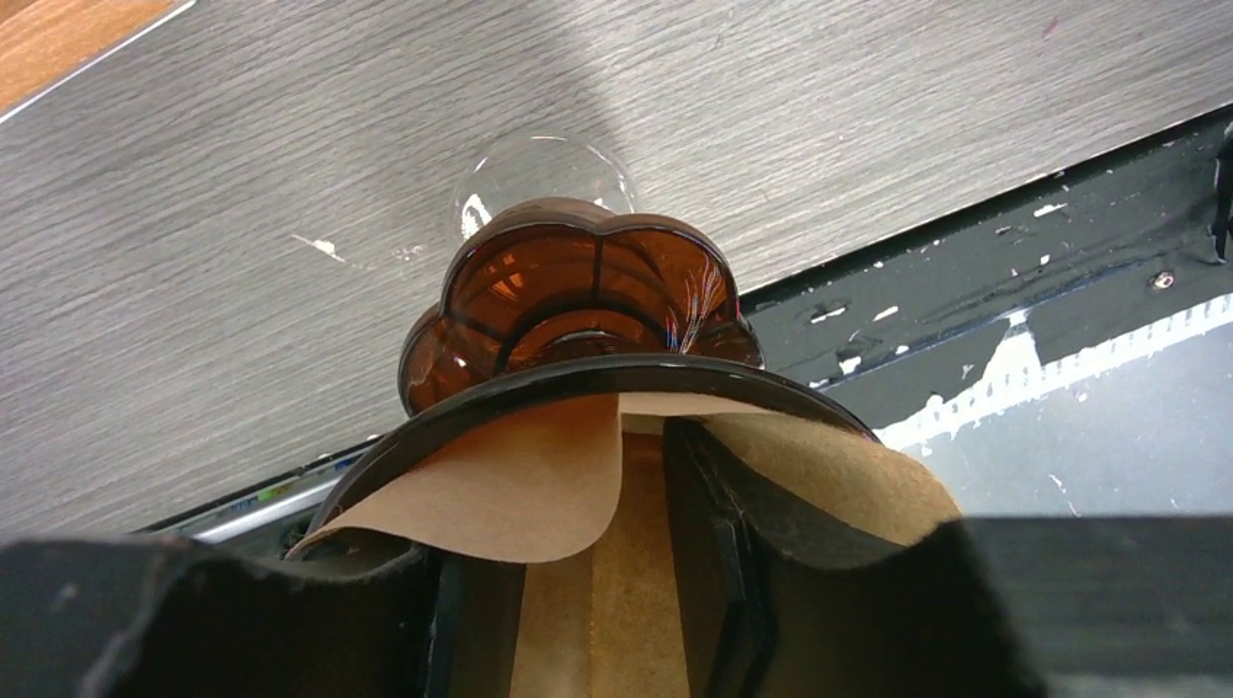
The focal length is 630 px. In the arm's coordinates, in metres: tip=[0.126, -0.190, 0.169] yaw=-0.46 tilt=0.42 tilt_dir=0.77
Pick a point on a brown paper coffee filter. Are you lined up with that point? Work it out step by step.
Brown paper coffee filter: pixel (493, 487)
Where the gripper would land: (603, 428)
Error right in the picture ≈ -0.022 m
Error up in the picture ≈ 0.022 m (measured in the arm's xy plane; from this camera angle, the point appears below the landing spot)
Picture right, in the arm's axes = (cos(yaw), sin(yaw)) = (cos(-0.46), sin(-0.46)) = (0.896, -0.444)
Picture up, in the arm's axes = (-sin(yaw), cos(yaw)) = (0.444, 0.896)
Move = error right × picture right + error up × picture up = -0.022 × (0.896, -0.444) + 0.022 × (0.444, 0.896) = (-0.010, 0.029) m
New position = tip + move = (0.126, -0.190) + (-0.010, 0.029) = (0.116, -0.161) m
Length of the move = √((-0.010)² + 0.029²) = 0.031 m
Lined up (within 0.02 m)? 0.031 ≥ 0.02, so no
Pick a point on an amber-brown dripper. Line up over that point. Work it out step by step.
Amber-brown dripper: pixel (580, 291)
Where the gripper would land: (603, 428)
Error right in the picture ≈ -0.003 m
Error up in the picture ≈ 0.030 m
Picture right, in the arm's axes = (cos(yaw), sin(yaw)) = (cos(-0.46), sin(-0.46)) = (0.896, -0.444)
Picture up, in the arm's axes = (-sin(yaw), cos(yaw)) = (0.444, 0.896)
Move = error right × picture right + error up × picture up = -0.003 × (0.896, -0.444) + 0.030 × (0.444, 0.896) = (0.011, 0.028) m
New position = tip + move = (0.126, -0.190) + (0.011, 0.028) = (0.137, -0.162) m
Length of the move = √(0.011² + 0.028²) = 0.030 m
Lined up before moving (within 0.02 m)? 0.030 ≥ 0.02, so no
